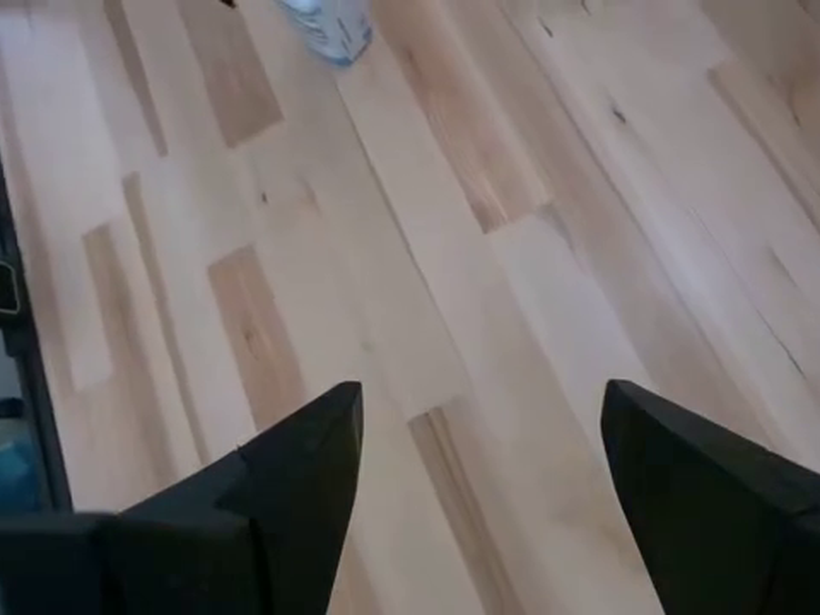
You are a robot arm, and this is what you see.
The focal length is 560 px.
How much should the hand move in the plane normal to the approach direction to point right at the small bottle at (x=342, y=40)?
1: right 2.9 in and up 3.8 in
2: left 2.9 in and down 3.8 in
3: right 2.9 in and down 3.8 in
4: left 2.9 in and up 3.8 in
4: left 2.9 in and up 3.8 in
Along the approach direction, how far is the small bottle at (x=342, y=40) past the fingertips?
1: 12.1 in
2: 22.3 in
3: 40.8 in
1: 12.1 in
